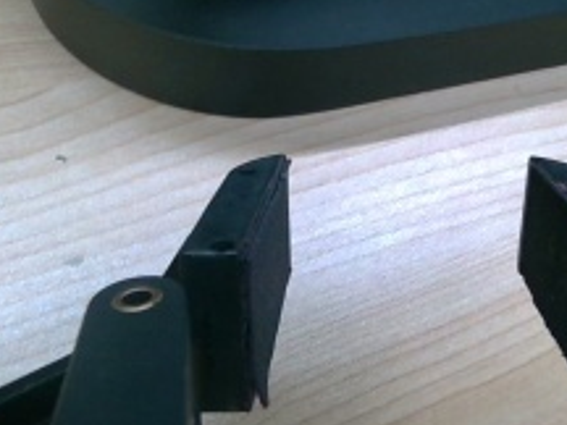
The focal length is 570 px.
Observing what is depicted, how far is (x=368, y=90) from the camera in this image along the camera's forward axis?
0.170m

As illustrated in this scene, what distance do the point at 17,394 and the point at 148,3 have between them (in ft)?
0.492

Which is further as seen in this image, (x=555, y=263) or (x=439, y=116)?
(x=439, y=116)

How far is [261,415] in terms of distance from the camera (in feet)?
0.436

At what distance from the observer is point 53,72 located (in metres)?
0.174

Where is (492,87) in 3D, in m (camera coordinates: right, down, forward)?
(0.071, -0.042, 0.185)

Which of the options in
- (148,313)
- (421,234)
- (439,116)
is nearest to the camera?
(148,313)

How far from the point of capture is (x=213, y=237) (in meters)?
0.077

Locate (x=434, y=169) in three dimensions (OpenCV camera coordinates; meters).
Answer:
(0.046, -0.013, 0.167)

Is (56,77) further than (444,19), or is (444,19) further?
(444,19)

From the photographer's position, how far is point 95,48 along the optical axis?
0.164 meters

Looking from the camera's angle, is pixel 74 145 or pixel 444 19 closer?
pixel 74 145

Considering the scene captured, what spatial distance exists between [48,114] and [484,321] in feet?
0.434

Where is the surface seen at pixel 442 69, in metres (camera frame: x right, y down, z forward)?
(0.050, -0.045, 0.171)

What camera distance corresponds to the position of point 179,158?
163 mm

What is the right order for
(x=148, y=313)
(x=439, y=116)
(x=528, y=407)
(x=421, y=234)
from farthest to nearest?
(x=439, y=116) → (x=421, y=234) → (x=528, y=407) → (x=148, y=313)

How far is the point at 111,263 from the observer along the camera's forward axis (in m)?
0.147

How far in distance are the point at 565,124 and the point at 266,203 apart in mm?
137

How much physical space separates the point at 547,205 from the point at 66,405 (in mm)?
72

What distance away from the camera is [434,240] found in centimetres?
15.6

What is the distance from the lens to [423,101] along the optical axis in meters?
0.180
